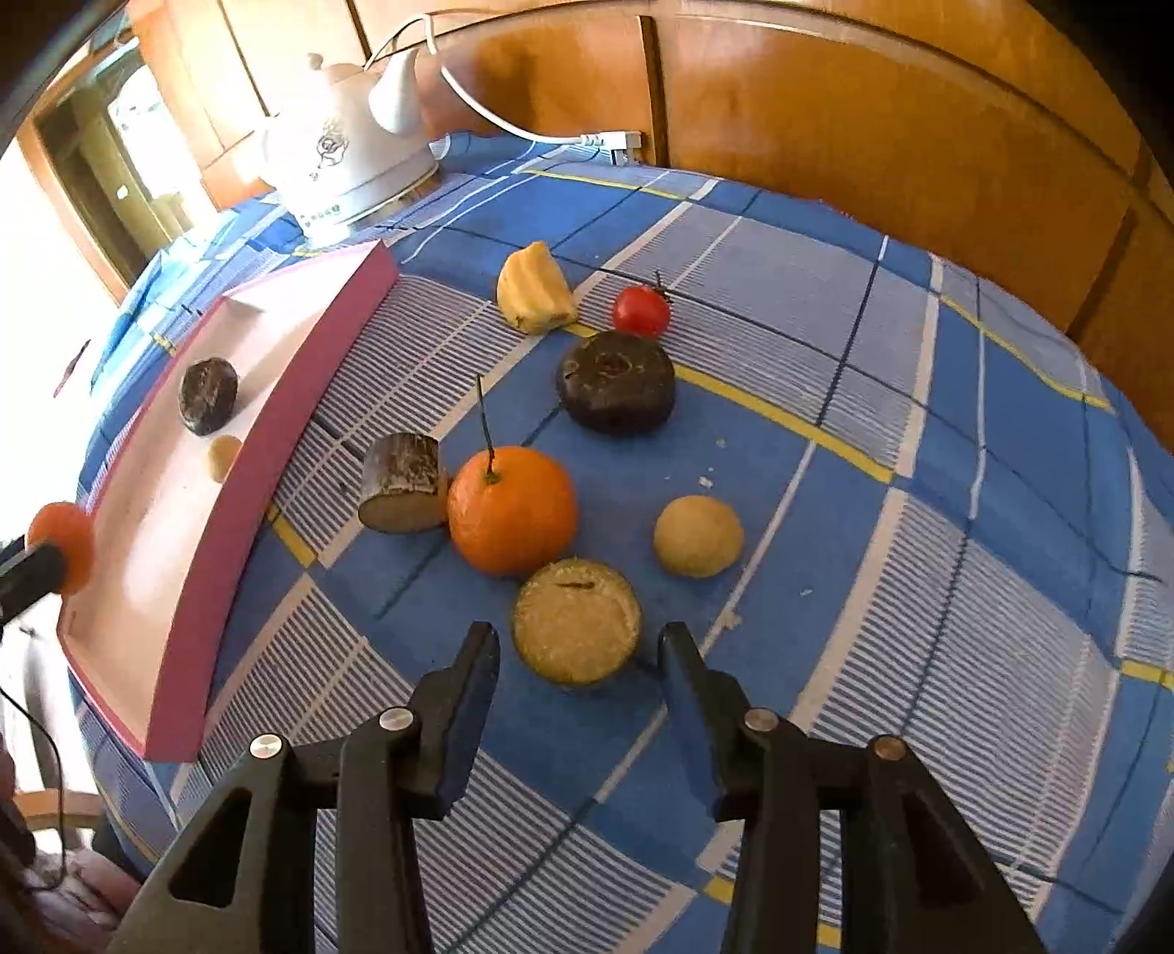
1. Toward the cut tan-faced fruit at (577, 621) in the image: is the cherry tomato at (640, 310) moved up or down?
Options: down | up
down
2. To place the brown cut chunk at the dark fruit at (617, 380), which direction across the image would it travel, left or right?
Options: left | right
right
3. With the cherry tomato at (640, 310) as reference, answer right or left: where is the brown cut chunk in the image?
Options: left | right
left
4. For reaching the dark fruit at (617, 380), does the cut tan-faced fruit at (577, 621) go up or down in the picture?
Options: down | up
up
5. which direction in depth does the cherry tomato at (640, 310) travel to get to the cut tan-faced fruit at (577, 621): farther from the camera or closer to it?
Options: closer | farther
closer
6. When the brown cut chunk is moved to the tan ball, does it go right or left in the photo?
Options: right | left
right
